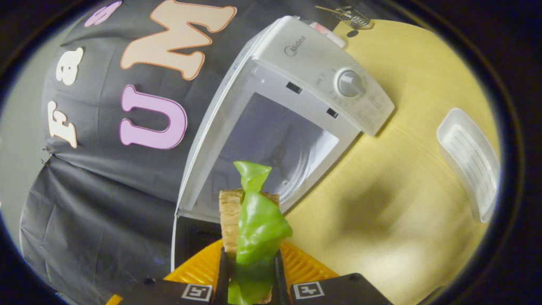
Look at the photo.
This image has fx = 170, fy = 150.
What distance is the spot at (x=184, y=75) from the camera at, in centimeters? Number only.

44.6

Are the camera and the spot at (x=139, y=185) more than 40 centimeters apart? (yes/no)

Yes.

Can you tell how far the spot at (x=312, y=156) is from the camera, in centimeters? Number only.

34.7

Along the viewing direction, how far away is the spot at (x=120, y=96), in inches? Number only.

15.4

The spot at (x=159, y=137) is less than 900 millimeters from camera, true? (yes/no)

Yes.

